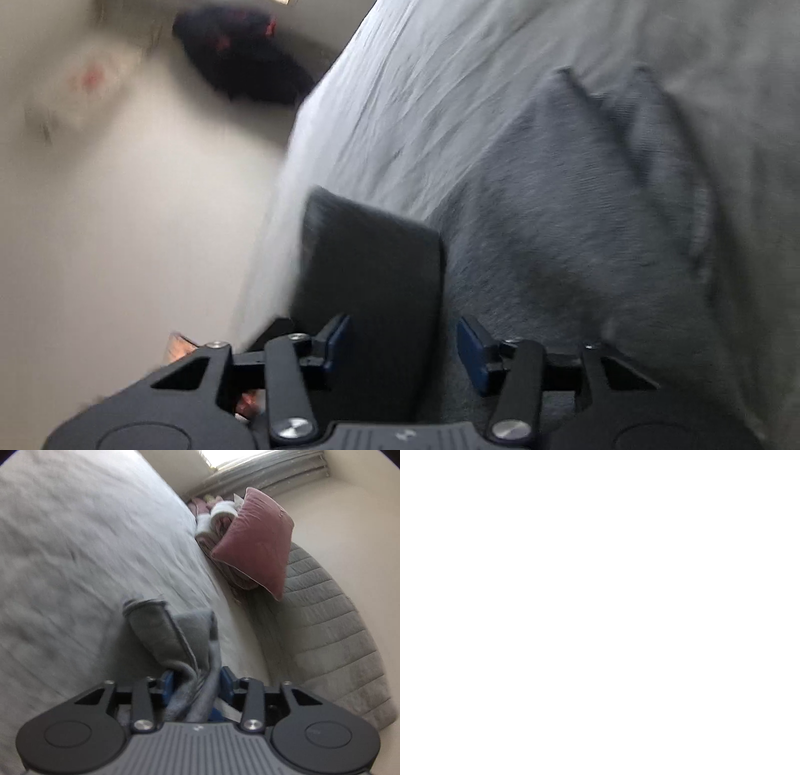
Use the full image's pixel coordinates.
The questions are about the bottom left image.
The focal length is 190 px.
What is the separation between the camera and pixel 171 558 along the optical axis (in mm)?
467

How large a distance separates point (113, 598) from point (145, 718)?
0.631ft

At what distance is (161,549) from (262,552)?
1.762 ft

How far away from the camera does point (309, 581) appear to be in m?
1.03

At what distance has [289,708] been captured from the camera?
7.0 centimetres

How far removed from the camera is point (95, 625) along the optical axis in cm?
17.8

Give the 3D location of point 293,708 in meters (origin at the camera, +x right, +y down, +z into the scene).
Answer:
(0.041, 0.036, 0.068)

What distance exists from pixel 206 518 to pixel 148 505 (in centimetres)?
67.1

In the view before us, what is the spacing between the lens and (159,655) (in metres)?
0.16

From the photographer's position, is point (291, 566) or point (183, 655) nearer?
point (183, 655)

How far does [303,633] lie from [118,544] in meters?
0.89

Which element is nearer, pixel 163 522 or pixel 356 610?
pixel 163 522

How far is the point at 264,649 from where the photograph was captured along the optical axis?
89.5 centimetres

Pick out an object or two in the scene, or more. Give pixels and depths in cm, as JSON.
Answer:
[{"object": "bed", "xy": [75, 550], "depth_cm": 18.5}, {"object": "grey cloth", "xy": [172, 640], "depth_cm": 15.5}]

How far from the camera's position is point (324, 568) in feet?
3.49

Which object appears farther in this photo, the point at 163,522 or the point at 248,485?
the point at 248,485

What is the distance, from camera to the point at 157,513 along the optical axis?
0.56m

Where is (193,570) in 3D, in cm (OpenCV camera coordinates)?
(-1.5, -17.7, 58.8)
